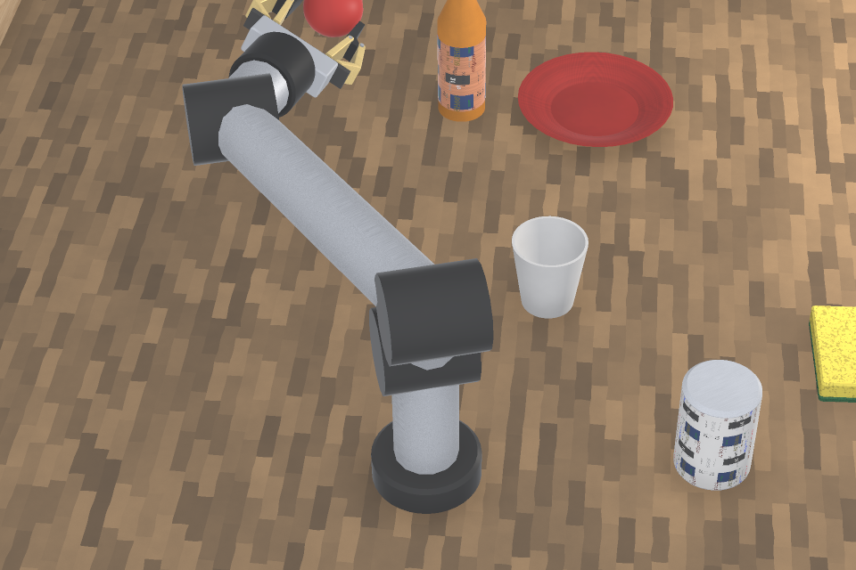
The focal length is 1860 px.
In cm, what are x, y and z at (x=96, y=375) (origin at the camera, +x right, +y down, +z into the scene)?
(-33.7, 9.2, 188.8)

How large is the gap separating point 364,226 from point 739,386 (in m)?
0.383

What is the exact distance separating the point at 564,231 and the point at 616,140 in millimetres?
239

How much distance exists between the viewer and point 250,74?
1849mm

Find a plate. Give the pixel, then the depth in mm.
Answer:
[596,99], 2204 mm

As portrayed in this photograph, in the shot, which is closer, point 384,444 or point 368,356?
point 384,444

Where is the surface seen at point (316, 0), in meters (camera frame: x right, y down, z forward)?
(-0.120, -0.307, 2.003)

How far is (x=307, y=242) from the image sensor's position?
6.663 ft

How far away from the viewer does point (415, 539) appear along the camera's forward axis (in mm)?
1728

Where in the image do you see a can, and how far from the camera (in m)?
(717, 424), 1.700 m

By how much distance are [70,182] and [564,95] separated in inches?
23.14

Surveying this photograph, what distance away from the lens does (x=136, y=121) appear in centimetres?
219.0

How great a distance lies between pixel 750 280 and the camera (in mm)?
1979

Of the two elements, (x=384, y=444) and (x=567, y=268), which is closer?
(x=384, y=444)

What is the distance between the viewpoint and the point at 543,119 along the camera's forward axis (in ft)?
7.103

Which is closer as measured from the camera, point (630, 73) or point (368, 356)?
point (368, 356)

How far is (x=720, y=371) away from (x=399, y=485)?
318mm

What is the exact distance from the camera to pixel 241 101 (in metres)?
1.799

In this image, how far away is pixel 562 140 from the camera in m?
2.124
